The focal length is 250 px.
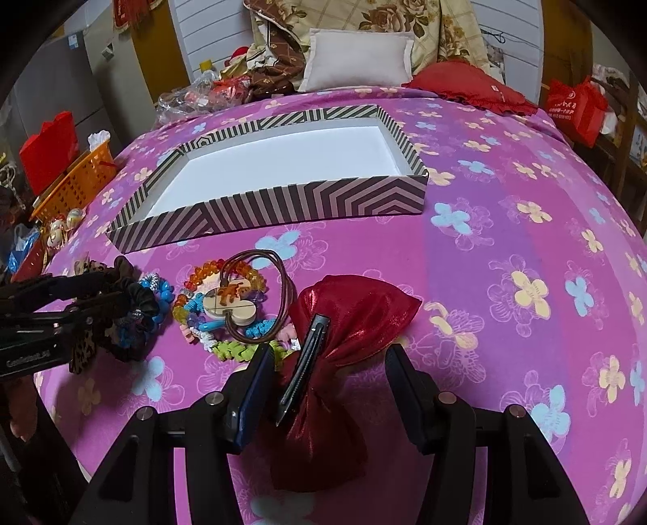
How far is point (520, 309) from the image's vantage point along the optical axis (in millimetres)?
130

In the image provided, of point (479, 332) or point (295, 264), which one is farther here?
point (295, 264)

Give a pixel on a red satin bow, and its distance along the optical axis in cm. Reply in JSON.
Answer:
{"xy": [356, 319], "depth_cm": 10.9}

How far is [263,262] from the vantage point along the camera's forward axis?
7.11 inches

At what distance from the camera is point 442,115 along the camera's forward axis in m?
0.365

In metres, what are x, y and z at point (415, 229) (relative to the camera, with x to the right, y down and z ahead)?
(0.070, -0.045, 0.182)

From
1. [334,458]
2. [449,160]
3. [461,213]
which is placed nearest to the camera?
[334,458]

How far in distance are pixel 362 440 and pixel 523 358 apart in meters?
0.107

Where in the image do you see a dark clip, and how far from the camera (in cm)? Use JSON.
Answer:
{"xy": [307, 364], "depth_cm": 10.0}

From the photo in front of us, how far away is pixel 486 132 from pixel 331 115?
0.277 m

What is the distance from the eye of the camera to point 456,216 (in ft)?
0.613

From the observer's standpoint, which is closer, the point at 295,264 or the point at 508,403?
the point at 508,403

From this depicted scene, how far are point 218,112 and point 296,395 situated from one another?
0.887m

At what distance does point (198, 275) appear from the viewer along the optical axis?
0.575ft

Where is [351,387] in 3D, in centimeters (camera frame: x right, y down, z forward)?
(1.3, 5.2, 12.1)

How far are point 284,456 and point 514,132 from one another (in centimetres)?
60.7

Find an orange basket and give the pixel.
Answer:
(77, 178)

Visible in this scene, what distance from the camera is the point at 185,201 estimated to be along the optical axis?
260mm

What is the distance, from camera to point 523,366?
0.109 metres

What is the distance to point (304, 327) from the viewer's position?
11.5cm
